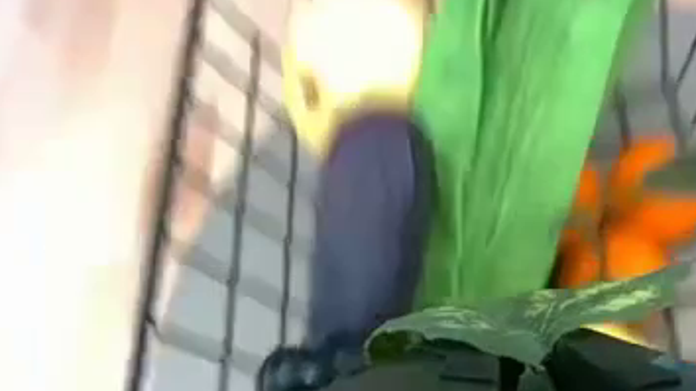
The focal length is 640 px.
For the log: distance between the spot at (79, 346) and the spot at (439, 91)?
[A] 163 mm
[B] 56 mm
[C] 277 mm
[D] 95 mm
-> [C] 277 mm
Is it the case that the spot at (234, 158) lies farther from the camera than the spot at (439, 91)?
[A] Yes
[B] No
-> [A] Yes
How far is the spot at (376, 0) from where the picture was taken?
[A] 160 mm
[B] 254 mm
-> [B] 254 mm
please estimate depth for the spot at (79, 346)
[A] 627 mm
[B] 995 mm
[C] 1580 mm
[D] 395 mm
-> [D] 395 mm
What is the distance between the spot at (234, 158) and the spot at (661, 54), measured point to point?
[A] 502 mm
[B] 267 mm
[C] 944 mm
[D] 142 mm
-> [B] 267 mm
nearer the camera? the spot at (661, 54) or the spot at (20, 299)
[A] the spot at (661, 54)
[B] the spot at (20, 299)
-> [A] the spot at (661, 54)
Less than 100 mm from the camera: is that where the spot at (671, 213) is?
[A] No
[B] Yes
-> [A] No
